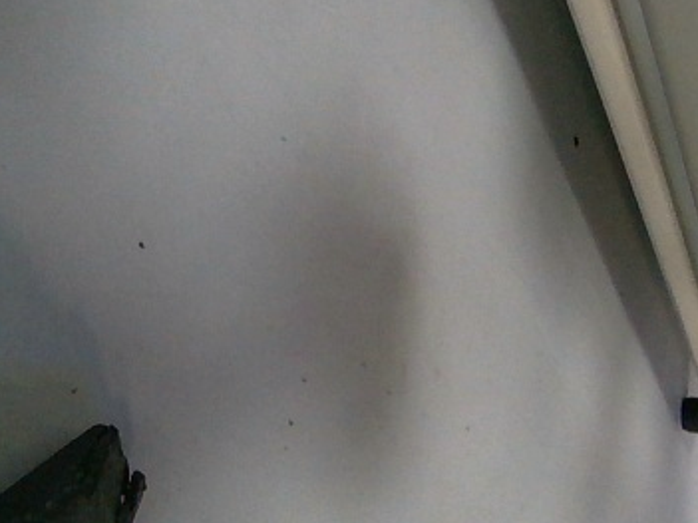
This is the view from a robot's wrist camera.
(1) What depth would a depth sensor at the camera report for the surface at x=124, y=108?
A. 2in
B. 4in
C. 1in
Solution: B. 4in
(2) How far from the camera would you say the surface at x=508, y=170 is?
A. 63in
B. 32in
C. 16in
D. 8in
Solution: D. 8in
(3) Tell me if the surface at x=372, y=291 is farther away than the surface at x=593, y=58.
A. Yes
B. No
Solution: B. No
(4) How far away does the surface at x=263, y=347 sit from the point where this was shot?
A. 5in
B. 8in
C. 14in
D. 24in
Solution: A. 5in
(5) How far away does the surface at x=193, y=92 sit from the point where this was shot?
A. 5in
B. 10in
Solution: A. 5in
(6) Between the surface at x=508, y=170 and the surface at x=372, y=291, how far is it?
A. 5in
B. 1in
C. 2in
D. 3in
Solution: D. 3in
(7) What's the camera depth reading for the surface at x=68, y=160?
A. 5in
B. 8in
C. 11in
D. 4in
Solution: D. 4in
